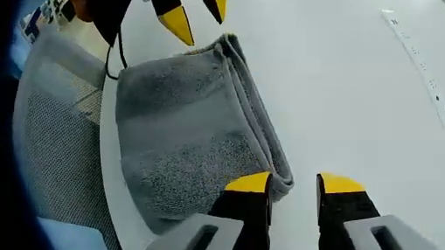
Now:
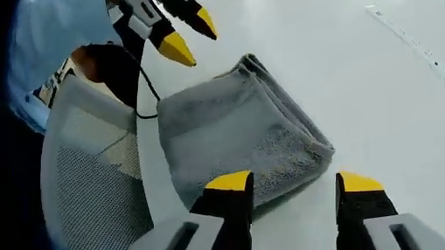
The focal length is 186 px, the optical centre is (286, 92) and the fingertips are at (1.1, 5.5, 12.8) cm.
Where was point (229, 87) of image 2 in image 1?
[197, 71]
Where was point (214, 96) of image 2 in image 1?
[180, 78]
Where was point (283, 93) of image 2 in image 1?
[256, 94]
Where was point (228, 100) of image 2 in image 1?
[192, 87]
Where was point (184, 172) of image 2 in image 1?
[132, 161]
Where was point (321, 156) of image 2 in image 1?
[275, 190]
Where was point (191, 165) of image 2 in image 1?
[141, 156]
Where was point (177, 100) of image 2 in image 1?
[142, 73]
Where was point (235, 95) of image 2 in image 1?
[201, 84]
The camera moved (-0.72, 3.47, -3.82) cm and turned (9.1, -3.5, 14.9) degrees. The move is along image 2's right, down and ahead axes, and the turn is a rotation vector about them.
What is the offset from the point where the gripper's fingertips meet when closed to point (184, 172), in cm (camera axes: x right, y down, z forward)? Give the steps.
In image 1: (132, 161)
Lens distortion: too large to triangulate
Depth ~ 16.1 cm
Right of the camera ~ -10.9 cm
Down from the camera ~ 8.5 cm
From the fingertips = (right, down, depth) - fingertips = (-10.9, 8.5, 16.1) - (1.1, 5.5, 12.8) = (-12.0, 3.0, 3.3) cm
If I closed now, would that point be between the fingertips? no
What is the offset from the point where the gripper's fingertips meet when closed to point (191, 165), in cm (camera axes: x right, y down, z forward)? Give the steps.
In image 1: (141, 156)
Lens distortion: too large to triangulate
Depth ~ 16.8 cm
Right of the camera ~ -10.1 cm
Down from the camera ~ 7.9 cm
From the fingertips = (right, down, depth) - fingertips = (-10.1, 7.9, 16.8) - (1.1, 5.5, 12.8) = (-11.2, 2.4, 4.0) cm
If I closed now, would that point be between the fingertips? no
